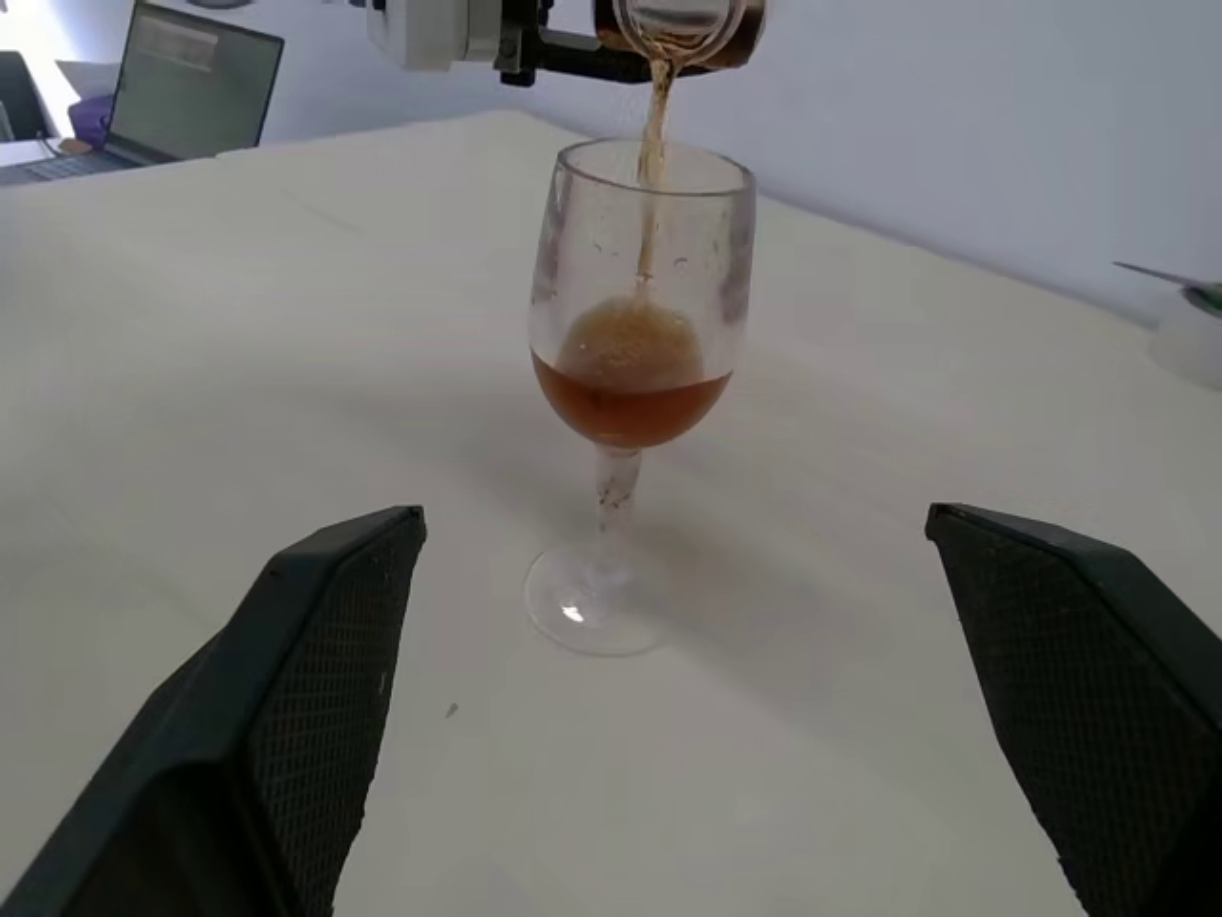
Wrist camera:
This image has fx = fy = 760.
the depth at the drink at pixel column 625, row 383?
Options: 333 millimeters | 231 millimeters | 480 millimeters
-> 231 millimeters
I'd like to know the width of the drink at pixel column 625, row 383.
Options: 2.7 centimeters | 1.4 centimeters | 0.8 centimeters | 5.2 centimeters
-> 5.2 centimeters
